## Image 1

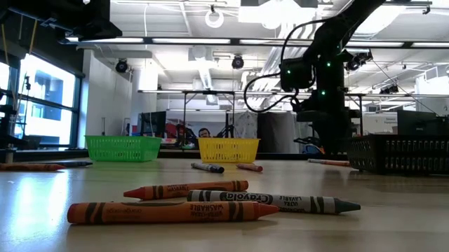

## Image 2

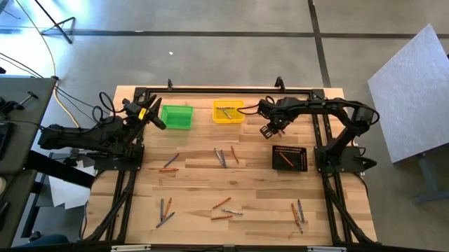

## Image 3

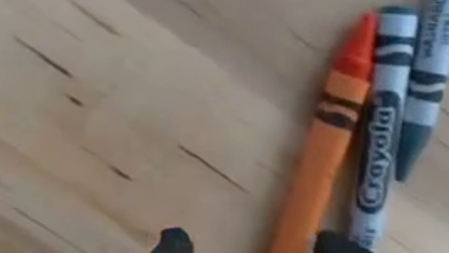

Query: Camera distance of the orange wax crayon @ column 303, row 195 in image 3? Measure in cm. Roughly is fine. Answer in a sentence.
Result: It's 13 cm away.
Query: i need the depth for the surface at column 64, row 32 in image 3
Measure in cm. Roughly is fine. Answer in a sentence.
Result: That's 12 cm.
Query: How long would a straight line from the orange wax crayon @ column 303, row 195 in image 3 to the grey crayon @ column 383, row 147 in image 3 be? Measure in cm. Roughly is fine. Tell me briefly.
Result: ~2 cm
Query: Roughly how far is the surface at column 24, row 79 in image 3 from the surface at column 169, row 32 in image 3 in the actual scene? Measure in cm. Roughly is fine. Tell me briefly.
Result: Roughly 3 cm.
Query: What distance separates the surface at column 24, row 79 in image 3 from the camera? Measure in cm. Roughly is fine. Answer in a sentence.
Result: It's about 12 cm away.
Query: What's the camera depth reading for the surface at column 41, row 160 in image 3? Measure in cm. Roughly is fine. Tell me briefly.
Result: Roughly 12 cm.
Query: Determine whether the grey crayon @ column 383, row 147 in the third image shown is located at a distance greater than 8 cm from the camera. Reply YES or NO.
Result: YES
